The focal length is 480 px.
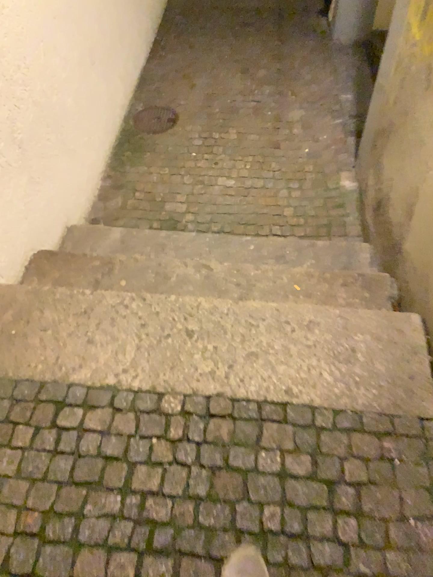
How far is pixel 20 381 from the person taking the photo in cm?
137

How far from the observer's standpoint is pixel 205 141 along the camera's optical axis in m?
2.99

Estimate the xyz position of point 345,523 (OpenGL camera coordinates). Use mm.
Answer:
(293, -545, -1089)

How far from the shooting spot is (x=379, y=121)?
208 centimetres

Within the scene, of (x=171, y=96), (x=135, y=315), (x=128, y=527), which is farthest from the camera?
(x=171, y=96)

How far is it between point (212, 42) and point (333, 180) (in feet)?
6.13

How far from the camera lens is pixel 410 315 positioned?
149 cm

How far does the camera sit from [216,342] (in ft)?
4.72

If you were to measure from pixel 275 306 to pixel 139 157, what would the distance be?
1714 millimetres

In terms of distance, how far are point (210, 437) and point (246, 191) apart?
170cm

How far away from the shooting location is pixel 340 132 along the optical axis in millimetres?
3000

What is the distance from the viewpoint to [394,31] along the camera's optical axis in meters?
1.85

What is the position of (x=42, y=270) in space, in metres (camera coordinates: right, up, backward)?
(-0.68, 0.05, -1.89)

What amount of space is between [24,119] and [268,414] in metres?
1.39

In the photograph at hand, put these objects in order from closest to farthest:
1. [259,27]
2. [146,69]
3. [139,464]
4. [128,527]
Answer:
[128,527] → [139,464] → [146,69] → [259,27]

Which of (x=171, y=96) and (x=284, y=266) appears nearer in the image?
(x=284, y=266)

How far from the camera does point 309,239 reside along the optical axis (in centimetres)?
235

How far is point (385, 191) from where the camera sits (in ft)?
6.26

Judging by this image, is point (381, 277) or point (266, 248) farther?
point (266, 248)

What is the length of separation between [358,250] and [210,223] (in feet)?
2.47

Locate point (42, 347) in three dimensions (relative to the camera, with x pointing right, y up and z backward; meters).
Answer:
(-0.52, -0.19, -1.44)

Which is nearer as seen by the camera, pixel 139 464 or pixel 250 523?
pixel 250 523

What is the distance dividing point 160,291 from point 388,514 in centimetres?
102
